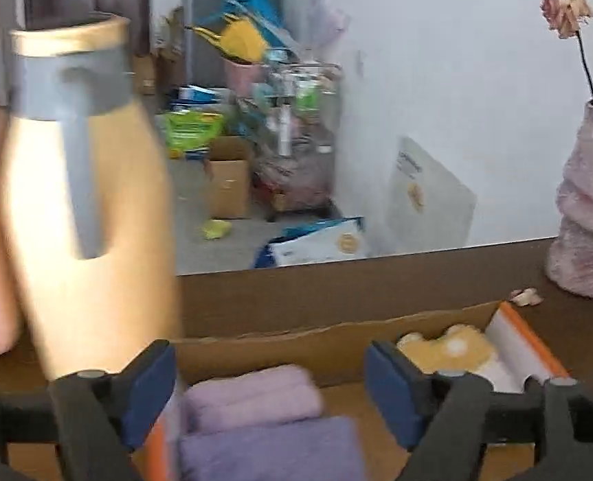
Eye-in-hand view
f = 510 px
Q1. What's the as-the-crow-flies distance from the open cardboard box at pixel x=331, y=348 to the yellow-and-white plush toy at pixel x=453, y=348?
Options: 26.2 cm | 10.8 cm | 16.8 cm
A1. 10.8 cm

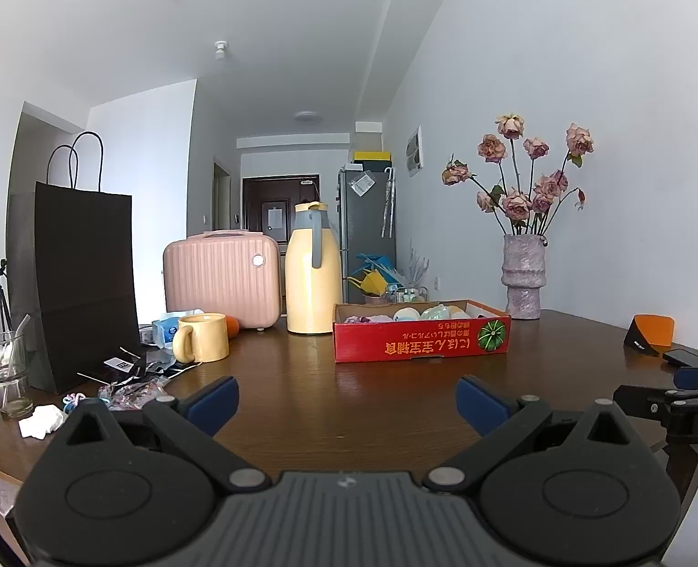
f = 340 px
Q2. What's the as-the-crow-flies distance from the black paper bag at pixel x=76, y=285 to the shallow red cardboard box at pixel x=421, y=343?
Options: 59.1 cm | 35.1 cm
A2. 59.1 cm

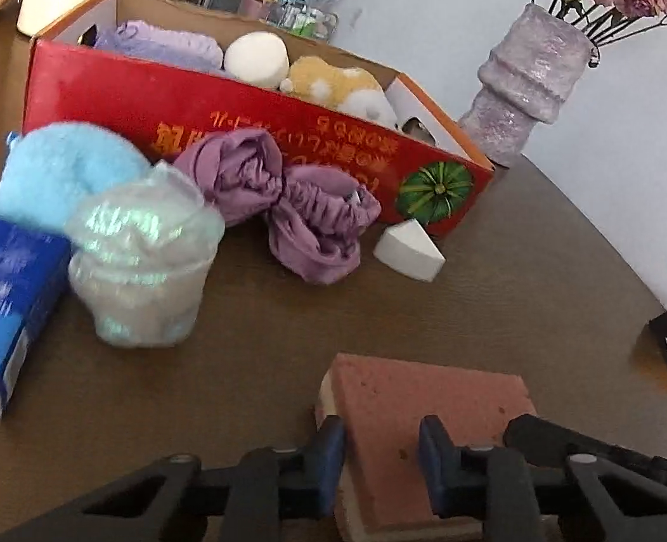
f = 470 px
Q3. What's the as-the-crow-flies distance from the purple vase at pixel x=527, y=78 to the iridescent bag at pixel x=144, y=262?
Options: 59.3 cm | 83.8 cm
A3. 59.3 cm

